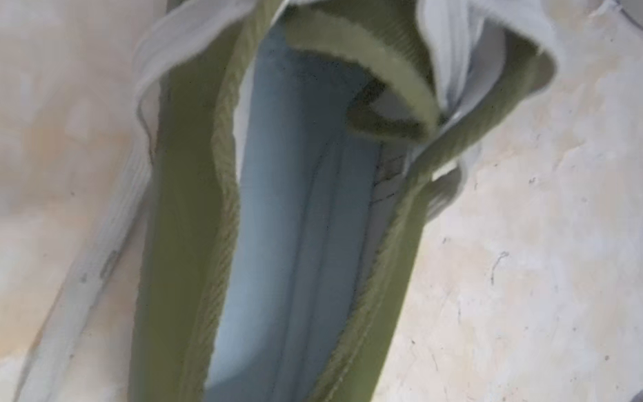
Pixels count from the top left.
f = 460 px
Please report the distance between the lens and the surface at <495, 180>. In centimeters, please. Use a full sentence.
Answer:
The surface at <495, 180> lies at roughly 24.3 centimeters from the camera.
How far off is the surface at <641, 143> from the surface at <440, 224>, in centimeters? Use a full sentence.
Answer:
Between the surface at <440, 224> and the surface at <641, 143>, the distance is 14.9 centimeters.
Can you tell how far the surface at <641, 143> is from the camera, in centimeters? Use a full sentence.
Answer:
Measured from the camera, the surface at <641, 143> is 30.5 centimeters away.
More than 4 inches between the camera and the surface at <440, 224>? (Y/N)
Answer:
Y
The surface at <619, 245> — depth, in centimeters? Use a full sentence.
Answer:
Measured from the camera, the surface at <619, 245> is 30.0 centimeters away.
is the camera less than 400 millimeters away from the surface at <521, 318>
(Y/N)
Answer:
Y
